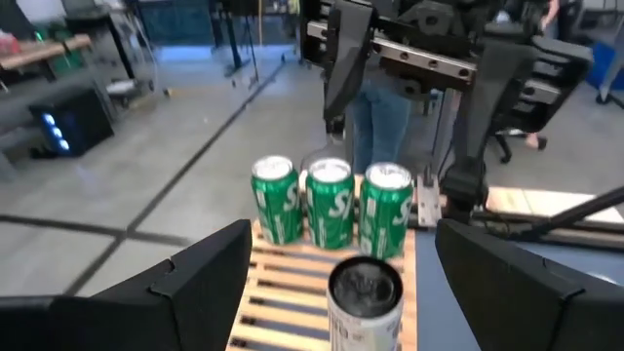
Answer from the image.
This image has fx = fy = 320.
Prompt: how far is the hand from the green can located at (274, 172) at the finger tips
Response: about 12.6 inches

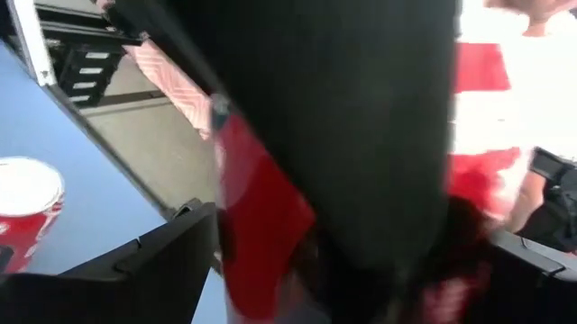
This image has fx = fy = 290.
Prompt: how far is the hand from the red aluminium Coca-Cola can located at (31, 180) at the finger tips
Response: about 10.0 inches

